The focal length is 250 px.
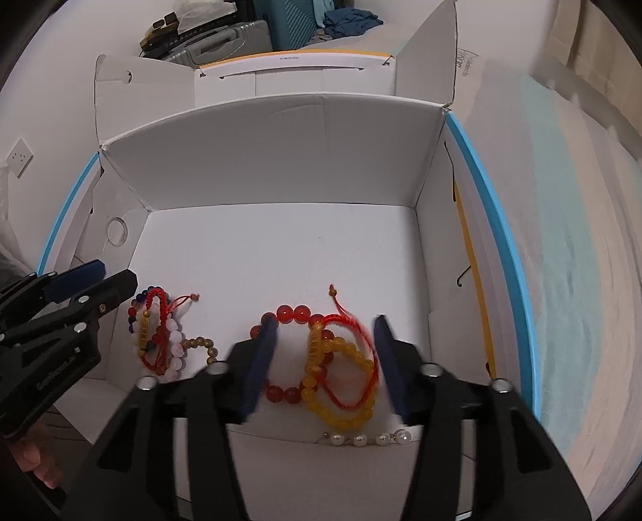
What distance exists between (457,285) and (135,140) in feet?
0.981

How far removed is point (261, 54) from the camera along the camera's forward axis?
0.947ft

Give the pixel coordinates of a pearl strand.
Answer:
(367, 439)

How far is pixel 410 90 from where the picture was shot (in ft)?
0.780

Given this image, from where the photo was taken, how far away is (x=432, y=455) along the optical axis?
0.038 m

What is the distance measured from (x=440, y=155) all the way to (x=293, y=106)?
117 millimetres

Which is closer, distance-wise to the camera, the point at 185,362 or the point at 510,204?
the point at 185,362

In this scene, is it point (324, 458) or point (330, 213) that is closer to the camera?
point (324, 458)

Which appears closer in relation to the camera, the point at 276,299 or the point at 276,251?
the point at 276,299

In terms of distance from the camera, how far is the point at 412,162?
0.632ft

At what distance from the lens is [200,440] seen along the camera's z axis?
41 millimetres

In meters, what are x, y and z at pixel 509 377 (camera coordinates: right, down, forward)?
(0.080, 0.051, 0.078)

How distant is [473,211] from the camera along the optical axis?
121 mm

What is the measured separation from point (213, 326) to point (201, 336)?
0.050ft

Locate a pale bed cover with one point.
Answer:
(570, 249)

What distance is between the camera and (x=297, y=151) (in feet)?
0.628

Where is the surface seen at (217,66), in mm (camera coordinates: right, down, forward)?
(-188, -332, 291)

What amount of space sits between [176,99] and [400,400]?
17.55 inches

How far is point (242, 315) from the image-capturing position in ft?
0.650
